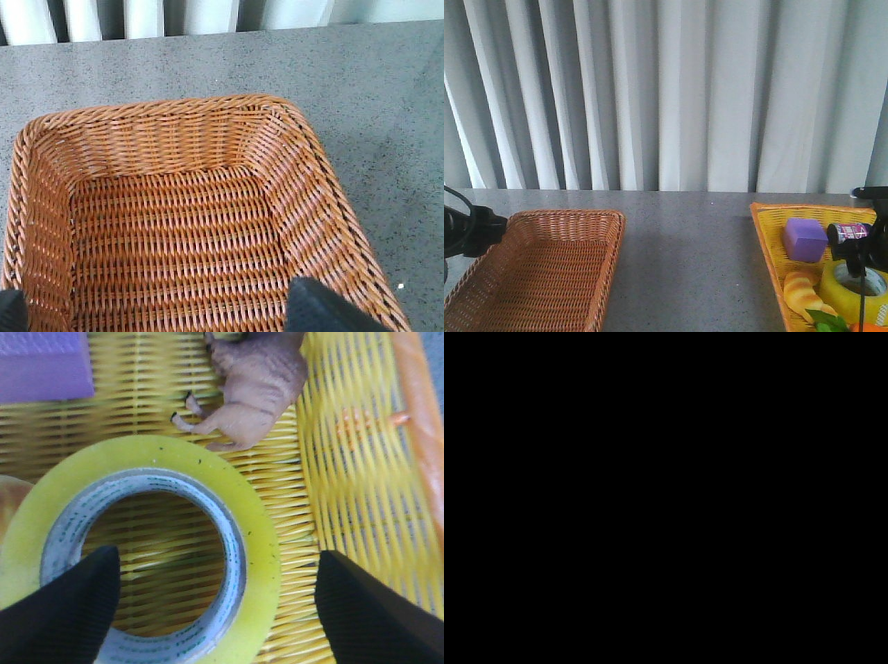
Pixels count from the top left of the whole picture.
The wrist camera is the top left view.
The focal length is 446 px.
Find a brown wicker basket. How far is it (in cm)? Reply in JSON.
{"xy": [40, 146], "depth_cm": 37.4}
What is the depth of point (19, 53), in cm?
54.4
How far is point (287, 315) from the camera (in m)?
0.11
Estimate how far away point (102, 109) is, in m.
0.39
